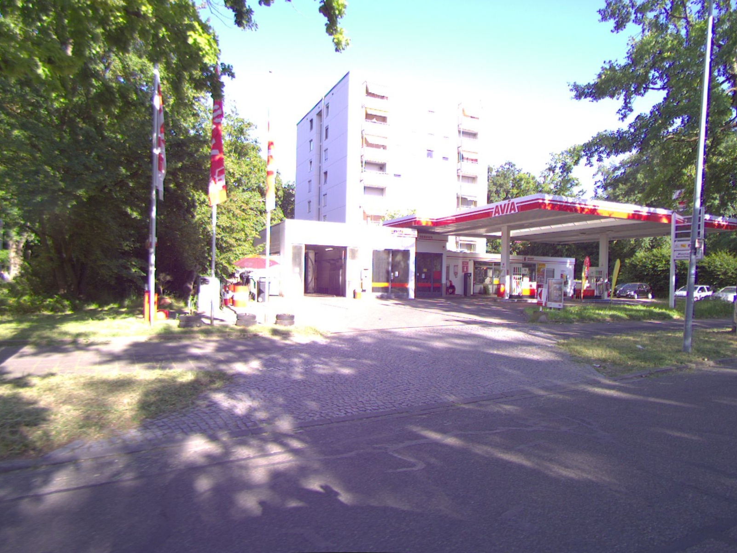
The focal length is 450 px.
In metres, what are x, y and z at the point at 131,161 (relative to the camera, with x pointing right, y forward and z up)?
(-8.13, 15.25, 3.77)

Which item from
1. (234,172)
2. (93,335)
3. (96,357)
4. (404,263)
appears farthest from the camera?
(404,263)

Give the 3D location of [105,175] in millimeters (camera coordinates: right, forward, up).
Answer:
(-7521, 12682, 2776)

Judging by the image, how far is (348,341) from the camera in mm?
11004

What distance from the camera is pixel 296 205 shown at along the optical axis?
2681 inches

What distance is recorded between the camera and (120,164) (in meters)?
13.0

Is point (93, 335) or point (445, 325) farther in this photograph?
point (445, 325)

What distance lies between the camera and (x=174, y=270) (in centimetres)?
2127

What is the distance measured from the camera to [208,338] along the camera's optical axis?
10.5 m

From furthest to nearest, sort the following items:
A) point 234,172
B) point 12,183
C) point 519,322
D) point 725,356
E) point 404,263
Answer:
point 404,263, point 519,322, point 234,172, point 12,183, point 725,356

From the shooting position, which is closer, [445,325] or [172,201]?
[445,325]

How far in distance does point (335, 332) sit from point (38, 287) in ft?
39.8

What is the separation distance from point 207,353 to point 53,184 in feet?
23.3

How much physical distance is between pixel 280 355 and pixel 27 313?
10148mm

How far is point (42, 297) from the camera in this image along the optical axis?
52.7ft

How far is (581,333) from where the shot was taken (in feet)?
45.3

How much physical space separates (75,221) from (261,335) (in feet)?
28.8

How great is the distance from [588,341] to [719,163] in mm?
10530

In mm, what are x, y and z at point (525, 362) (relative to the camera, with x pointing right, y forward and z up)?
(3180, 9328, -1672)

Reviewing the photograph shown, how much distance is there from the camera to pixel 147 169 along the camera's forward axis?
12732mm

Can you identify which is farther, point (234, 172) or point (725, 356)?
point (234, 172)

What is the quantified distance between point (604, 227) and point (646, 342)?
22.5m

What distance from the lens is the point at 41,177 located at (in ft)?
36.8
